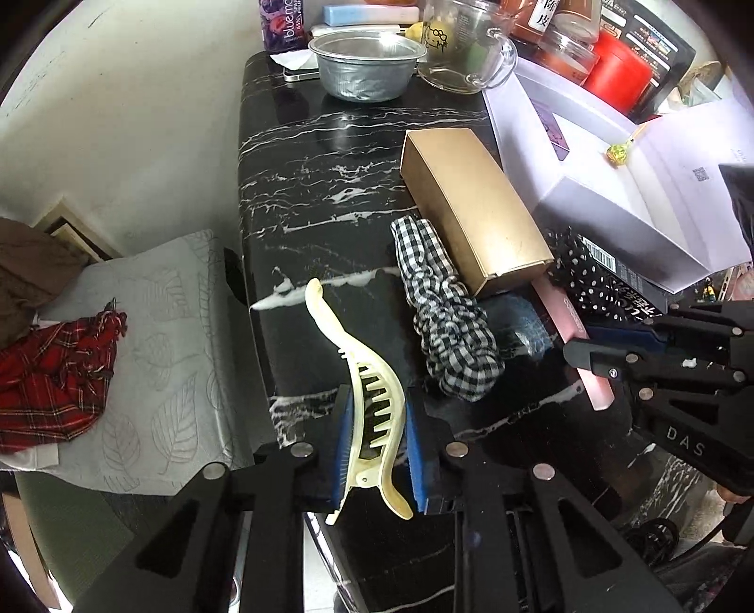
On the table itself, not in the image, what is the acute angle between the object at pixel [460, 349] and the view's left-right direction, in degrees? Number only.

75

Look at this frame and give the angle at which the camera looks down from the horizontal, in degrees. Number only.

70

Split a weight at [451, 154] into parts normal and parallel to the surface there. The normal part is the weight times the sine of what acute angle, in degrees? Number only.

88

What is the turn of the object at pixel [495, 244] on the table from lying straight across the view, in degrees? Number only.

72

